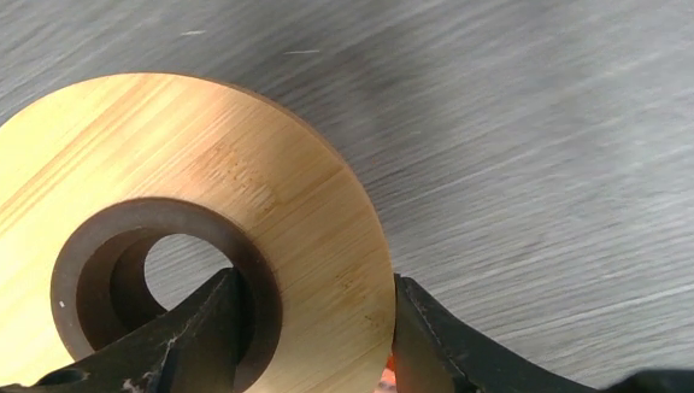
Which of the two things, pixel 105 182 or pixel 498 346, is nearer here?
pixel 498 346

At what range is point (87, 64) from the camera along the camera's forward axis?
23.0 centimetres

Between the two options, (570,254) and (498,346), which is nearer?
(498,346)

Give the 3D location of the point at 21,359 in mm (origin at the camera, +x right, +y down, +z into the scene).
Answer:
(-89, 44, 135)

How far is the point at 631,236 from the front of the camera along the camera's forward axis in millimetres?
197

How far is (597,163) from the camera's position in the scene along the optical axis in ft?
0.64

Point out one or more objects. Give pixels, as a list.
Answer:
- wooden ring (176, 150)

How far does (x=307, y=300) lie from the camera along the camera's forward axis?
0.434ft

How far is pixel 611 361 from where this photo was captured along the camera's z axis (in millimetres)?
208

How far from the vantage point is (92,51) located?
0.750ft

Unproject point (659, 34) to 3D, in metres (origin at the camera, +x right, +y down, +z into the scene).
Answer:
(0.105, -0.055, 0.182)

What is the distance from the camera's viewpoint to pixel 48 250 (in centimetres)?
12.9

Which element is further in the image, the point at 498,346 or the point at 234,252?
the point at 234,252

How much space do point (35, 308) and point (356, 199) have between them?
0.293 feet

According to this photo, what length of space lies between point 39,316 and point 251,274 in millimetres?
59

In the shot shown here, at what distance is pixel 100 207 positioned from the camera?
127mm

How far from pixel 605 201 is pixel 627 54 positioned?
0.05 metres

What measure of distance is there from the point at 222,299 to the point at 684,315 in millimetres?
179
